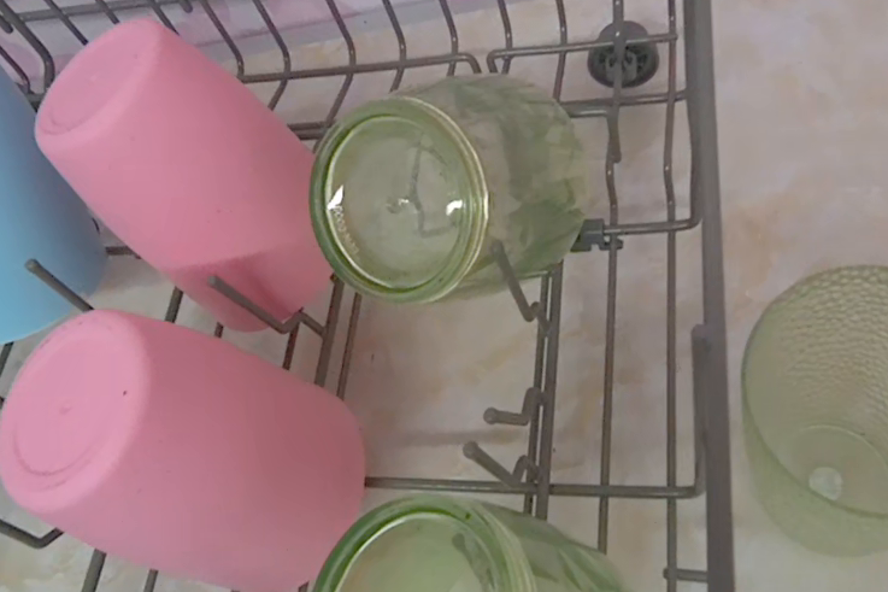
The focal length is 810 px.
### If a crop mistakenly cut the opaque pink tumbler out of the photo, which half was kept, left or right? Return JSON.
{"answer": "right"}

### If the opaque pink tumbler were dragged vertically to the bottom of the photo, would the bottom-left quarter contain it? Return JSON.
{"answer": "yes"}

